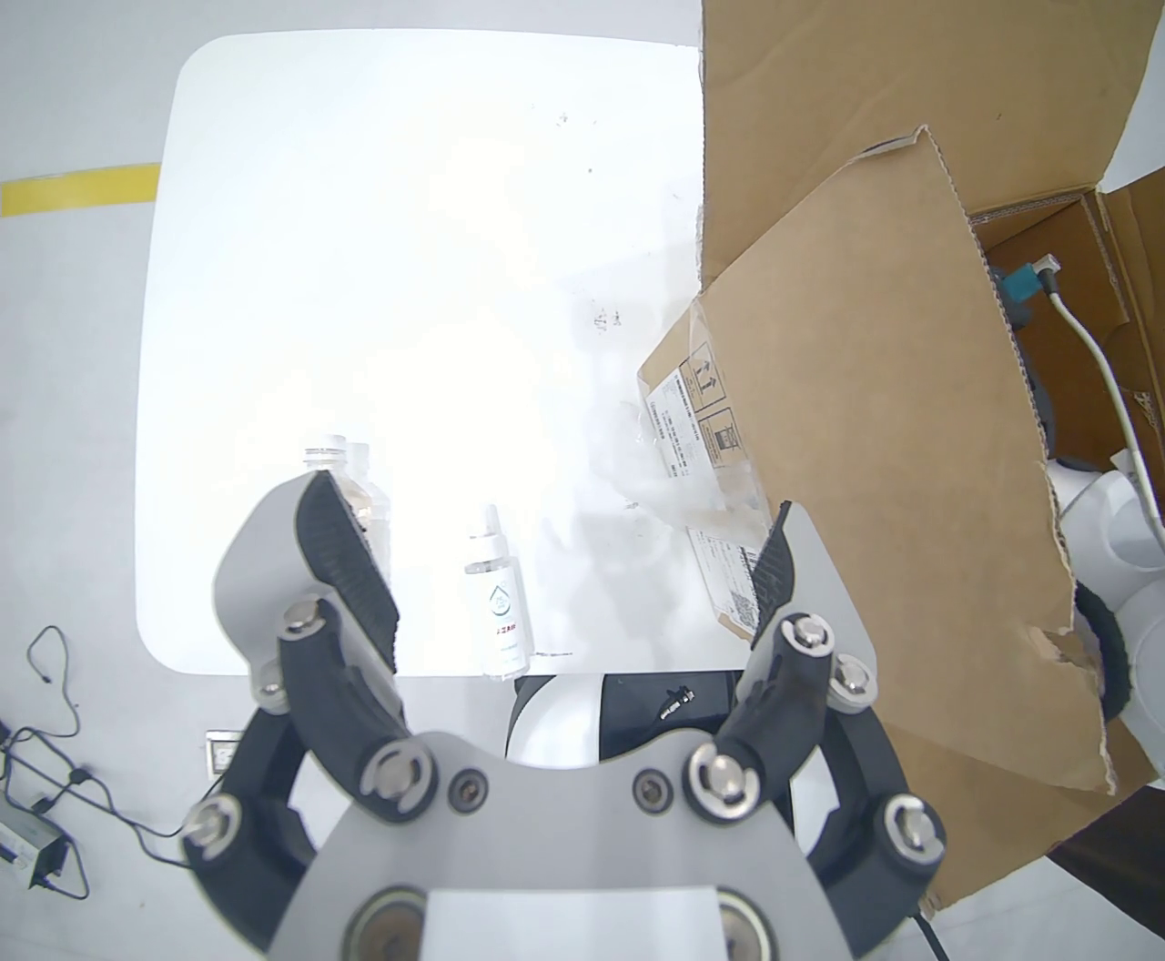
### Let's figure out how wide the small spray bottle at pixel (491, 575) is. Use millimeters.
Approximately 41 mm.

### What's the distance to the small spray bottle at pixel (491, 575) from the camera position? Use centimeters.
The small spray bottle at pixel (491, 575) sits about 33.9 cm away.

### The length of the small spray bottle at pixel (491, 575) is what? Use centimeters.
I'd say 13.1 cm.

